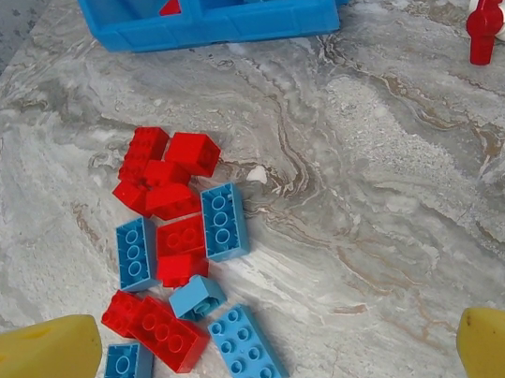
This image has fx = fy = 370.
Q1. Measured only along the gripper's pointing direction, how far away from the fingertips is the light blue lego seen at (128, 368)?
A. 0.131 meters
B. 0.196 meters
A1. A. 0.131 meters

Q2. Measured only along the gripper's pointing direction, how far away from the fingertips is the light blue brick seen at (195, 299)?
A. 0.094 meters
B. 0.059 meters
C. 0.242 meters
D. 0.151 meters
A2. D. 0.151 meters

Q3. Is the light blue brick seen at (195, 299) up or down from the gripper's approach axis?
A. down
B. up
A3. A. down

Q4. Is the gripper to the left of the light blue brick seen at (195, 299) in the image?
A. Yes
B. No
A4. B. No

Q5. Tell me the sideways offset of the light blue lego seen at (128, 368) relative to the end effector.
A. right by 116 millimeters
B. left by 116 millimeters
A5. B. left by 116 millimeters

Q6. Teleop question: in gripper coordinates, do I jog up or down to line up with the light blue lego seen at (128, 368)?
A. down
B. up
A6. A. down

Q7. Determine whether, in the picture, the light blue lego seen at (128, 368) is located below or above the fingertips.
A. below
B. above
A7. A. below

